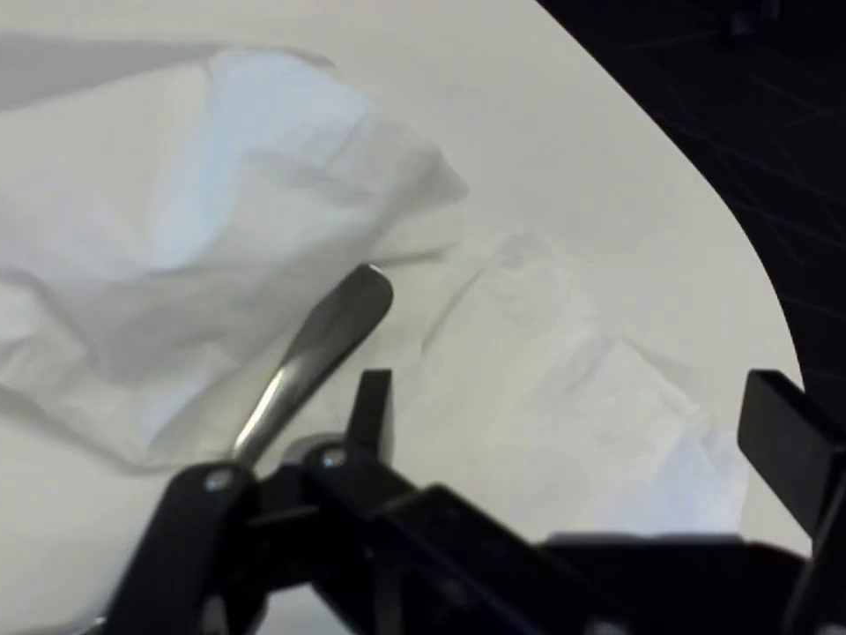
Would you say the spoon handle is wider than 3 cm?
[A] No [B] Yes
[A]
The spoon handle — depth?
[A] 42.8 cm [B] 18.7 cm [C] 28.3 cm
[B]
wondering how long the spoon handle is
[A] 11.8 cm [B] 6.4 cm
[B]
